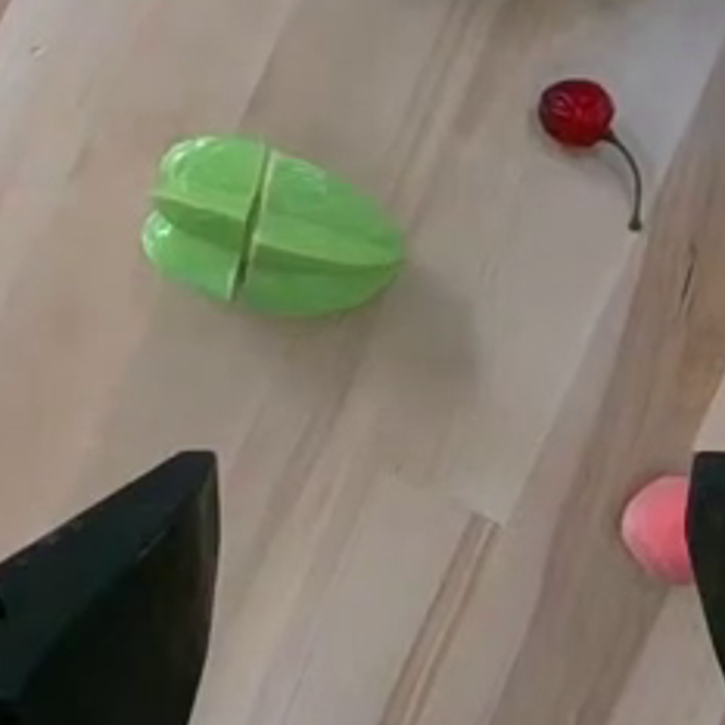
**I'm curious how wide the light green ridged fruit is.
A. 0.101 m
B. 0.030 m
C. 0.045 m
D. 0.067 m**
C.

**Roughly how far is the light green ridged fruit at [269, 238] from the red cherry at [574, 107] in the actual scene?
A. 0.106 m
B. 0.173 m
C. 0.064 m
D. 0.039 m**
A.

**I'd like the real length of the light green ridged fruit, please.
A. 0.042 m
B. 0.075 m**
B.

